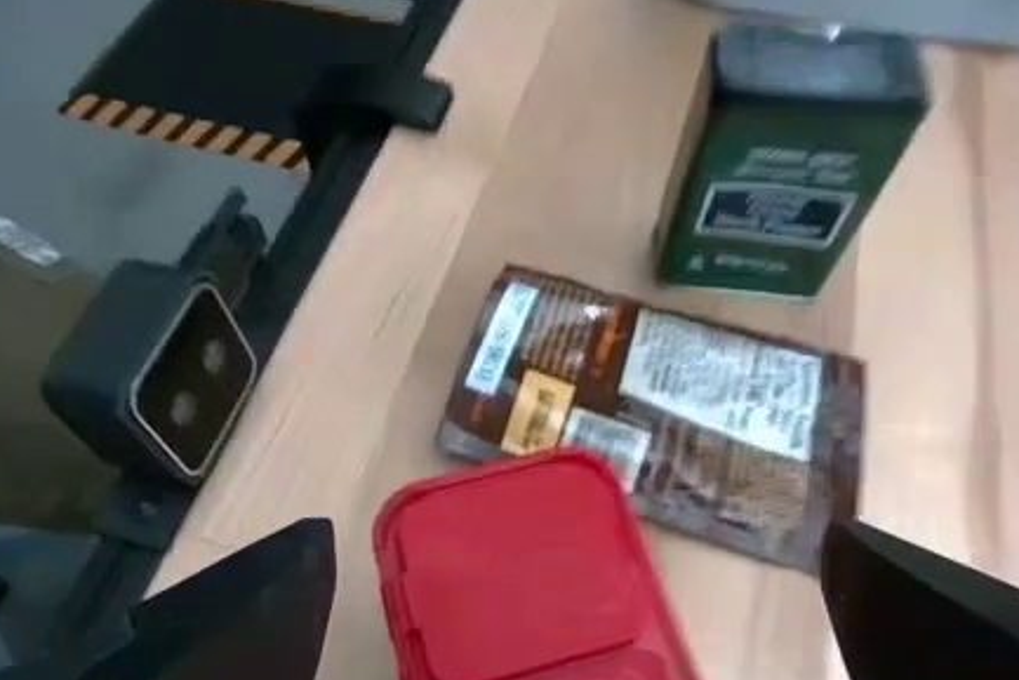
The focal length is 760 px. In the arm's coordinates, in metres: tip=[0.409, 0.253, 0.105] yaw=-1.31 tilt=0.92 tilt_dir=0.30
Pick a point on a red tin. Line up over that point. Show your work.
Red tin: pixel (544, 641)
Going straight down, the gripper lands at: (575, 597)
Offset right in the image: about -0.005 m
Offset up in the image: about -0.008 m
Image right, in the arm's axes = (cos(yaw), sin(yaw)) = (cos(-1.31), sin(-1.31)) = (0.258, -0.966)
Image up, in the arm's axes = (-sin(yaw), cos(yaw)) = (0.966, 0.258)
Move = offset right * image right + offset up * image up = -0.005 * (0.258, -0.966) + (-0.008) * (0.966, 0.258) = (-0.009, 0.003) m
New position = tip + move = (0.409, 0.253) + (-0.009, 0.003) = (0.400, 0.256) m
Length of the move = sqrt((-0.009)^2 + 0.003^2) = 0.009 m
Lined up before moving (within 0.02 m)? 0.009 < 0.02, so yes
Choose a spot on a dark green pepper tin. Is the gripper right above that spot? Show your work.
Dark green pepper tin: pixel (782, 161)
Going straight down, the gripper lands at: (575, 597)
Offset right in the image: about 0.066 m
Offset up in the image: about 0.134 m
Image right, in the arm's axes = (cos(yaw), sin(yaw)) = (cos(-1.31), sin(-1.31)) = (0.258, -0.966)
Image up, in the arm's axes = (-sin(yaw), cos(yaw)) = (0.966, 0.258)
Move = offset right * image right + offset up * image up = 0.066 * (0.258, -0.966) + 0.134 * (0.966, 0.258) = (0.146, -0.029) m
New position = tip + move = (0.409, 0.253) + (0.146, -0.029) = (0.555, 0.224) m
Length of the move = sqrt(0.146^2 + (-0.029)^2) = 0.149 m
Lined up (within 0.02 m)? 0.149 >= 0.02, so no
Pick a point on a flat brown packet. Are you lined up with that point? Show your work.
Flat brown packet: pixel (664, 410)
Going straight down, the gripper lands at: (575, 597)
Offset right in the image: about 0.033 m
Offset up in the image: about 0.080 m
Image right, in the arm's axes = (cos(yaw), sin(yaw)) = (cos(-1.31), sin(-1.31)) = (0.258, -0.966)
Image up, in the arm's axes = (-sin(yaw), cos(yaw)) = (0.966, 0.258)
Move = offset right * image right + offset up * image up = 0.033 * (0.258, -0.966) + 0.080 * (0.966, 0.258) = (0.086, -0.011) m
New position = tip + move = (0.409, 0.253) + (0.086, -0.011) = (0.495, 0.242) m
Length of the move = sqrt(0.086^2 + (-0.011)^2) = 0.087 m
Lined up (within 0.02 m)? 0.087 >= 0.02, so no
